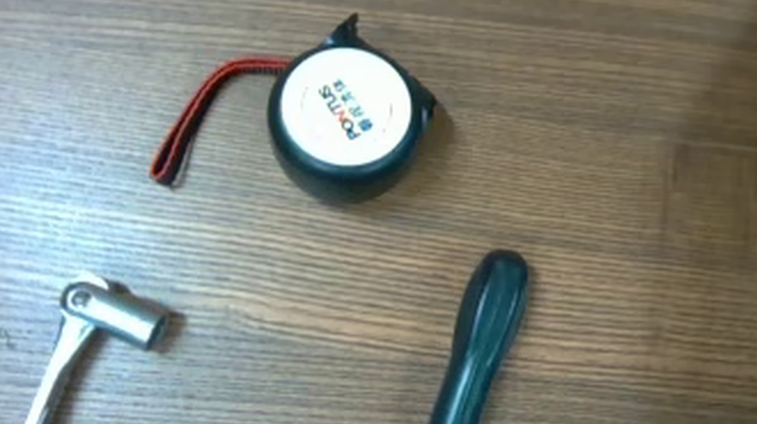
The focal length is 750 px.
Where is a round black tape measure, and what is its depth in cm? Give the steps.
Pixel: (349, 108)
Edges: (291, 63), (399, 176)
Apparent size = √((399 - 291)² + (176 - 63)²) = 156 px
True size ≈ 5.4 cm
Depth = focal length × true size / apparent size = 750 × 5.4 / 156 = 26.0 cm
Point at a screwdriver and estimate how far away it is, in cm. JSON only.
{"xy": [494, 303], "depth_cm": 26.8}
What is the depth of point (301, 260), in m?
0.28
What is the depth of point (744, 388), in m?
0.29
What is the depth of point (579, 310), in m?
0.29
